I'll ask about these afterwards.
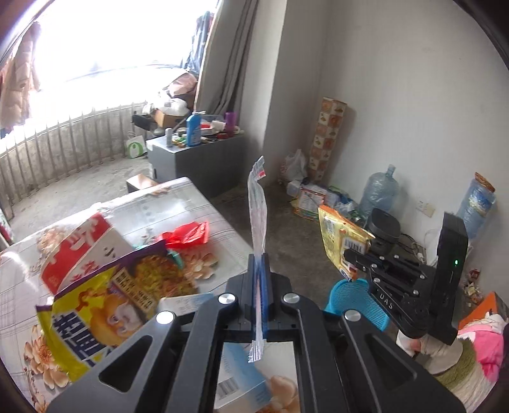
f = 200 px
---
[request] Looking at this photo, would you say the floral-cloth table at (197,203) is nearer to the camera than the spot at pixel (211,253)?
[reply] No
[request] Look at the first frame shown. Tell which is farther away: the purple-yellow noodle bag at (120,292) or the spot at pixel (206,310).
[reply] The purple-yellow noodle bag at (120,292).
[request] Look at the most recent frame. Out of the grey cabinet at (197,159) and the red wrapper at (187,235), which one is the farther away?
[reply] The grey cabinet, it's more distant.
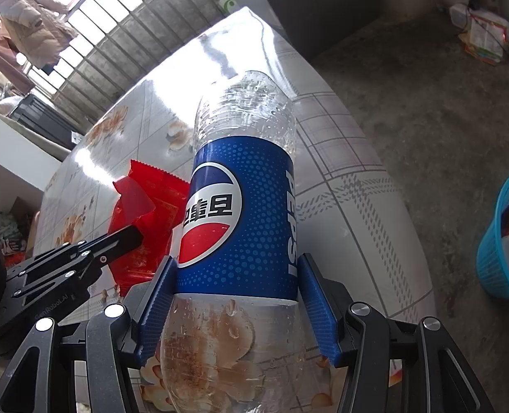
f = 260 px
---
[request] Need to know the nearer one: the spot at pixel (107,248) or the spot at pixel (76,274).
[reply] The spot at pixel (76,274) sits closer.
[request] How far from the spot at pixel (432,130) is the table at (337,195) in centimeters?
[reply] Looks like 66.6 centimeters.
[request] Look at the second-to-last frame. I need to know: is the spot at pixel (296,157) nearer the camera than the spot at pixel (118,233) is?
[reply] No
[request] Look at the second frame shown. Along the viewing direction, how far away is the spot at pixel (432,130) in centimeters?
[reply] It's about 58.1 centimeters away.
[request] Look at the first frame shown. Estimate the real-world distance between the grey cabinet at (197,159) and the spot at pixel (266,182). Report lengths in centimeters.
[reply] About 64.4 centimeters.
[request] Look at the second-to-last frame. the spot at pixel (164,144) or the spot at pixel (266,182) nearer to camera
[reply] Should be the spot at pixel (164,144).
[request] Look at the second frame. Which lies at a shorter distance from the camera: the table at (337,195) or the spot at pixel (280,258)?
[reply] The closer one is the spot at pixel (280,258).
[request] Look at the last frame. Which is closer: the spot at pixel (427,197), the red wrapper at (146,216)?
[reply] The red wrapper at (146,216) is closer.
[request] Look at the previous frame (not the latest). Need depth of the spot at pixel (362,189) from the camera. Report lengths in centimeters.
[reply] Roughly 146.3 centimeters.
